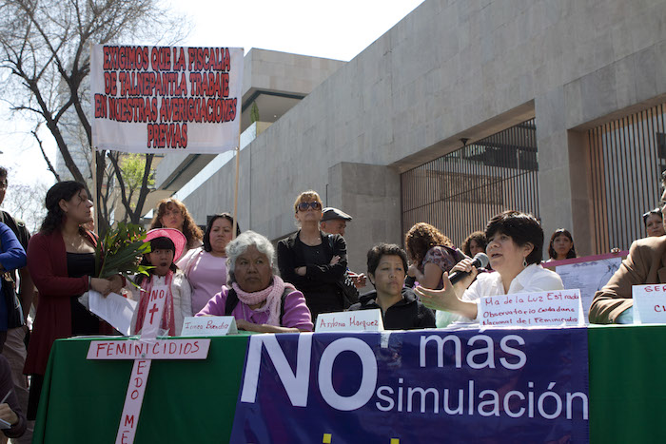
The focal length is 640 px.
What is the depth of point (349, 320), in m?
2.664
